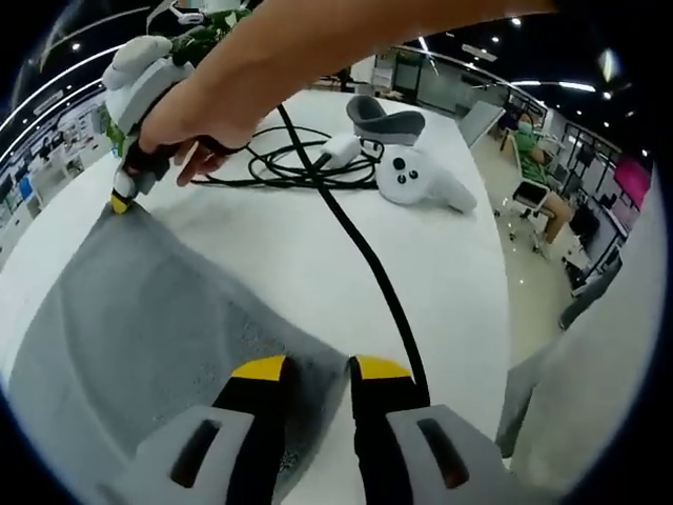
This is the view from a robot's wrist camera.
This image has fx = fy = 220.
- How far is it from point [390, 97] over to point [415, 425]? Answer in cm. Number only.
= 683.2
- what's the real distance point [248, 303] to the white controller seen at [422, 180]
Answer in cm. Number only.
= 21.5
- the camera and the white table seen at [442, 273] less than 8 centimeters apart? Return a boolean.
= False
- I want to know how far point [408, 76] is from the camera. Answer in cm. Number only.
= 436.2
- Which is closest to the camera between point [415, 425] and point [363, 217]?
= point [415, 425]
